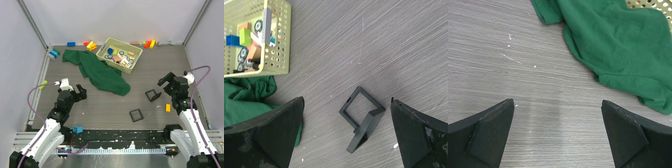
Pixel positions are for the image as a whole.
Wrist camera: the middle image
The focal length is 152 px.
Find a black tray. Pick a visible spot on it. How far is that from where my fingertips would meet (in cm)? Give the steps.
Where the fingertips would meet: at (346, 101), depth ≈ 14.9 cm
Black tray: at (347, 103), depth ≈ 30.7 cm
Forward = object depth - fingertip depth = 30.7 - 14.9 = 15.8 cm
Right of the fingertips ≈ -0.1 cm
Down from the fingertips ≈ 2.1 cm
Total distance = √(forward² + right² + down²) = √(15.8² + (-0.1)² + 2.1²) = 15.9 cm
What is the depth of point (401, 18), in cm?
27.6
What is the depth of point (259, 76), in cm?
43.5
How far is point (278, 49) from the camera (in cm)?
36.8
